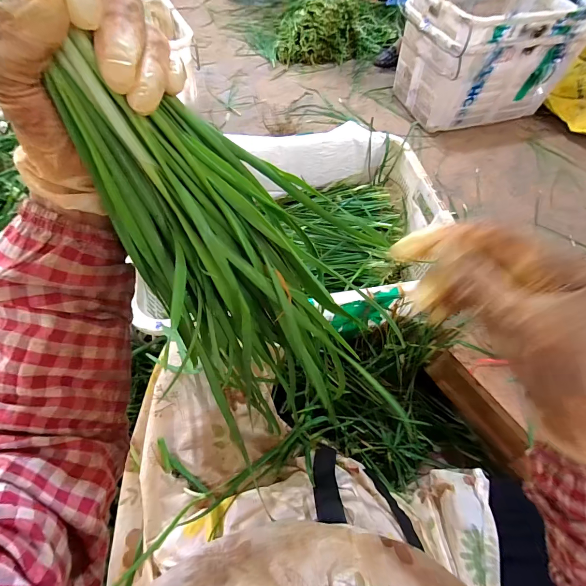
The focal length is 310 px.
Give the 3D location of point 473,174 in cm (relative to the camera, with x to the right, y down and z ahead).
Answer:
(73.5, -48.6, 125.8)

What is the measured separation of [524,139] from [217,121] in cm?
137.1

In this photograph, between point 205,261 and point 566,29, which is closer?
point 205,261

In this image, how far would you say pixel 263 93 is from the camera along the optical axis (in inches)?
58.27

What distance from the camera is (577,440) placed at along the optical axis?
0.175 metres

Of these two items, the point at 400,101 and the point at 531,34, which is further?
the point at 400,101

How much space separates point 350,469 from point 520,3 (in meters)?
1.927

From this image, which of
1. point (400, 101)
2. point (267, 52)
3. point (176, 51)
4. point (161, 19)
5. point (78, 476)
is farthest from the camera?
point (267, 52)

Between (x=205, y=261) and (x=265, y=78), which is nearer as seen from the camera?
(x=205, y=261)

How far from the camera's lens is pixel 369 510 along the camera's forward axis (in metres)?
0.374

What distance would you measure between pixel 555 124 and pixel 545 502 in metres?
1.765

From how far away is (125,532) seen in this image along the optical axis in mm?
420

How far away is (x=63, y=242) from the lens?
20.2 cm

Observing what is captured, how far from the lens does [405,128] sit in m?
1.319

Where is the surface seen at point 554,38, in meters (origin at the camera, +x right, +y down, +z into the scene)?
(0.938, -0.916, 1.094)

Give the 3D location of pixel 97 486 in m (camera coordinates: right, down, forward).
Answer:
(-0.126, 0.124, 0.207)

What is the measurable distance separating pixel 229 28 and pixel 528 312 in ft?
7.737

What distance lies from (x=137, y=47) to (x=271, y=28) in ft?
7.269

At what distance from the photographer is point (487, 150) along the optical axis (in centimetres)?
147.8

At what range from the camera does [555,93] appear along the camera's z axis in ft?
4.353

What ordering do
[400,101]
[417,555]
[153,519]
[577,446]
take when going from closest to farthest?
[577,446] < [417,555] < [153,519] < [400,101]

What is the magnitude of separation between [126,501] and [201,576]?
0.250 meters

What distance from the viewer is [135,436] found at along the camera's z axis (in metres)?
0.445
